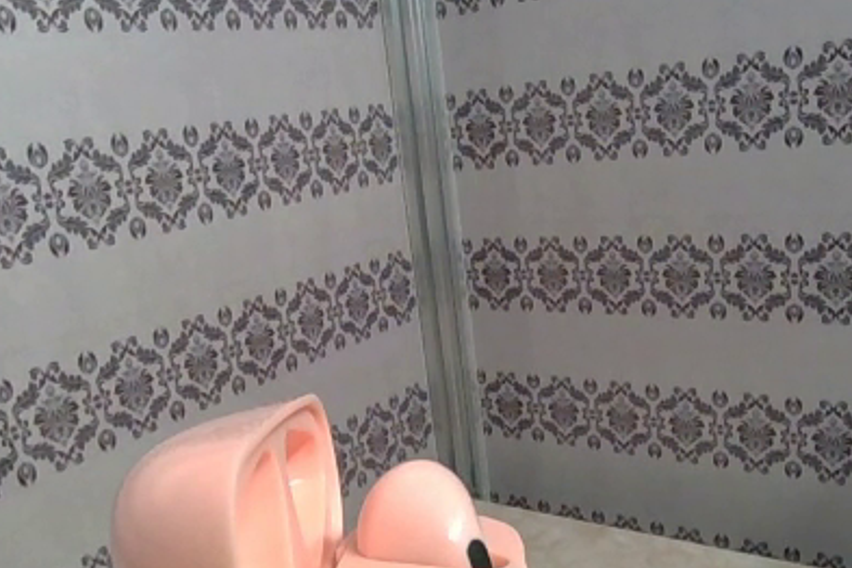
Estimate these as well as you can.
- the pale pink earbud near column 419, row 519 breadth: 0.5 inches
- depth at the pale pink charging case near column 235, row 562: 2.5 inches
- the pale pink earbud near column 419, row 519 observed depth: 3.5 inches
